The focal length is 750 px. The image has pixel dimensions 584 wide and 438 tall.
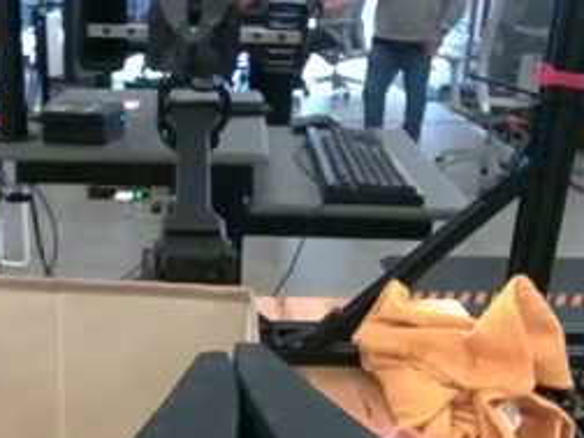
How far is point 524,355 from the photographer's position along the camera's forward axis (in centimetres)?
69.2

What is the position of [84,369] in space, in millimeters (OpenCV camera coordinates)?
(-149, 108, 517)

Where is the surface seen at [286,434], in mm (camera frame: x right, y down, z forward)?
(-1, 22, 78)

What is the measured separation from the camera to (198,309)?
50.5cm

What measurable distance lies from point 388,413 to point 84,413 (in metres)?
0.341

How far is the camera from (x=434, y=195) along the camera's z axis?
47.36 inches

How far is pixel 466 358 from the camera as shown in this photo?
0.711 meters

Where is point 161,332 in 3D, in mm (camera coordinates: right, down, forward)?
(-91, 79, 510)

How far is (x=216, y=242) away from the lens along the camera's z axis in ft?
2.598

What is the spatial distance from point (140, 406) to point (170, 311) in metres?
0.079

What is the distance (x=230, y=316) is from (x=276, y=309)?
42.7 centimetres

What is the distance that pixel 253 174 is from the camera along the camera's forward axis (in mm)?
1233

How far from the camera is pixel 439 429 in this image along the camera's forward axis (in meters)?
0.713

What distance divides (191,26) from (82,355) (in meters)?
0.262

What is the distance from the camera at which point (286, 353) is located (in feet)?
2.727

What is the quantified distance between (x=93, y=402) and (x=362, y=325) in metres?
0.351

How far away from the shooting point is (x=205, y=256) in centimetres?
77.8

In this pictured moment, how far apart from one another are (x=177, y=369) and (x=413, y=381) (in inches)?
12.04
